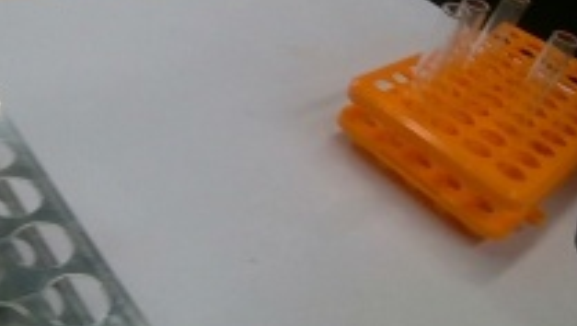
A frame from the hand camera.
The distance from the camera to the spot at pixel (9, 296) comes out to 164 millimetres.
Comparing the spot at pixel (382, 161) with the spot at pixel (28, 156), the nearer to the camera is the spot at pixel (28, 156).
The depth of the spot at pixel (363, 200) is 371 millimetres.
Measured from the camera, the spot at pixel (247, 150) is 371 millimetres away.
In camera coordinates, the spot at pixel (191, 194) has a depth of 325 millimetres.
